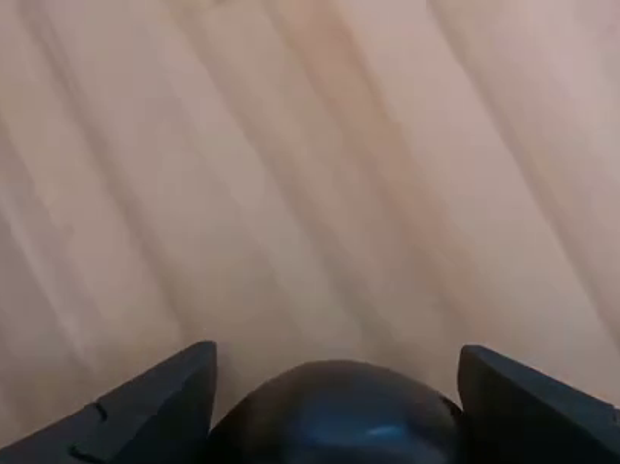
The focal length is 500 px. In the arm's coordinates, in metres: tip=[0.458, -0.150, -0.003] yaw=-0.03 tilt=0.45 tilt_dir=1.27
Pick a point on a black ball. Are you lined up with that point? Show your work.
Black ball: pixel (335, 443)
Where the gripper would land: (347, 361)
Error right in the picture ≈ -0.009 m
Error up in the picture ≈ -0.010 m
Picture right, in the arm's axes = (cos(yaw), sin(yaw)) = (cos(-0.03), sin(-0.03)) = (1.000, -0.030)
Picture up, in the arm's axes = (-sin(yaw), cos(yaw)) = (0.030, 1.000)
Move = error right × picture right + error up × picture up = -0.009 × (1.000, -0.030) + (-0.010) × (0.030, 1.000) = (-0.009, -0.010) m
Target = tip + move = (0.458, -0.150) + (-0.009, -0.010) = (0.449, -0.160) m
Distance to move = √((-0.009)² + (-0.010)²) = 0.013 m
Lined up (within 0.02 m)? 0.013 < 0.02, so yes
